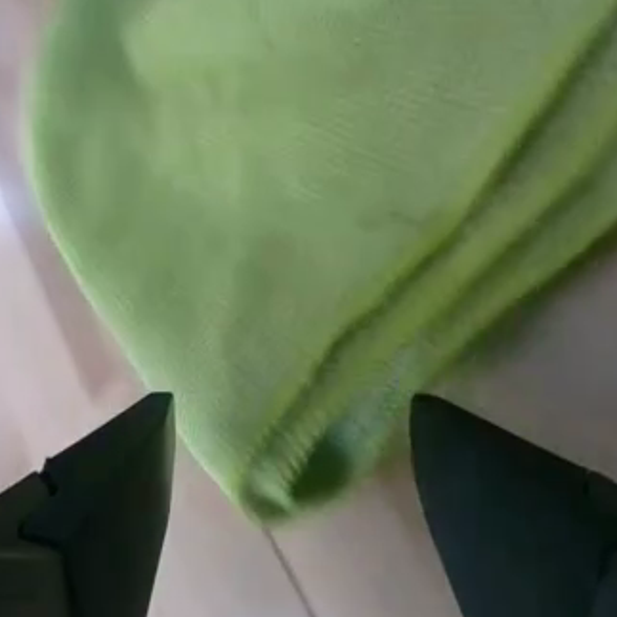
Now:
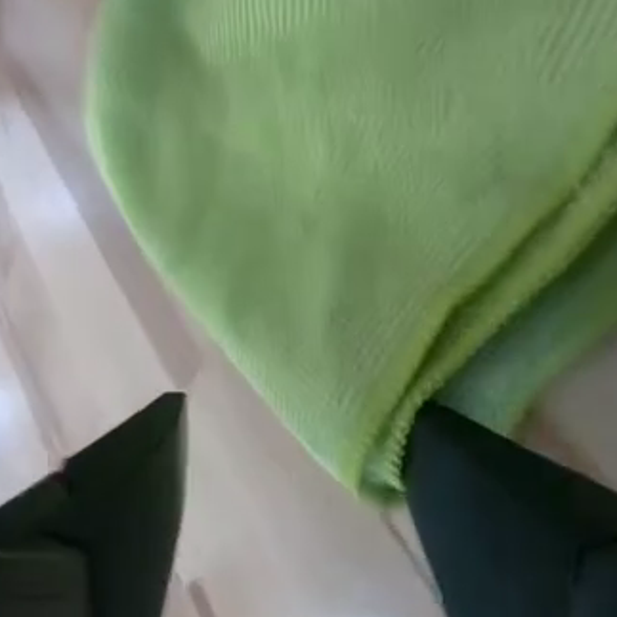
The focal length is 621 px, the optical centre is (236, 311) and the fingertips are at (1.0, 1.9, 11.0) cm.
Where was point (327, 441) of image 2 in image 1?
[216, 451]
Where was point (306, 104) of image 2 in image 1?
[227, 132]
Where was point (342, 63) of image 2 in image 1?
[263, 96]
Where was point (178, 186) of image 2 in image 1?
[101, 194]
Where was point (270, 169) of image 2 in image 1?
[189, 188]
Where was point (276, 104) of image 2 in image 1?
[199, 129]
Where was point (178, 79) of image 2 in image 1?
[105, 91]
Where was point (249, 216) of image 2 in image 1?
[166, 231]
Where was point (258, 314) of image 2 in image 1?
[162, 321]
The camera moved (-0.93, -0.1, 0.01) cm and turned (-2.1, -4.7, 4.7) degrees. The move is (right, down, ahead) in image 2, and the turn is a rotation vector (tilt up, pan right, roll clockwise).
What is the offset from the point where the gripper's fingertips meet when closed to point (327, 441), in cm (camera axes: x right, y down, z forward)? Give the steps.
Same point in image 1: (216, 451)
Lens distortion: small
Corrected for the turn = (216, 451) rotated by (2.1, 4.7, -4.7) degrees = (277, 427)
Parallax in x = 277 - 327 = -50 px
Pixels from centre = 277 - 236 = 41 px
Depth = (focal length · move right - pixels from centre · move ahead) / parallax = (621 · (-0.93) - 41 · 0.01) / (-50) = (-577.53 - 0.41) / (-50) = -577.94 / (-50) = 11.6 cm
Right of the camera = (x - centre x) · depth / focal length = (327 - 236) · 11.6 / 621 = 1.7 cm
Down from the camera = (y - centre y) · depth / focal length = (441 - 311) · 11.6 / 621 = 2.4 cm
From the fingertips = (right, down, depth) - fingertips = (1.7, 2.4, 11.6) - (1.0, 1.9, 11.0) = (0.7, 0.5, 0.6) cm
If I closed now, would that point be between the fingertips? yes
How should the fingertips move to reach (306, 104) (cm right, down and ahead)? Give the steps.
Same point in image 1: (227, 132)
Lens distortion: small
Corrected for the turn = (227, 132) rotated by (2.1, 4.7, -4.7) degrees = (262, 106)
Parallax in x = 262 - 306 = -44 px
Pixels from centre = 262 - 236 = 26 px
Depth = (focal length · move right - pixels from centre · move ahead) / parallax = (621 · (-0.93) - 26 · 0.01) / (-44) = (-577.53 - 0.26) / (-44) = -577.79 / (-44) = 13.1 cm
Right of the camera = (x - centre x) · depth / focal length = (306 - 236) · 13.1 / 621 = 1.5 cm
Down from the camera = (y - centre y) · depth / focal length = (104 - 311) · 13.1 / 621 = -4.4 cm
From the fingertips = (right, down, depth) - fingertips = (1.5, -4.4, 13.1) - (1.0, 1.9, 11.0) = (0.5, -6.3, 2.1) cm
If I closed now, would that point be between the fingertips? no
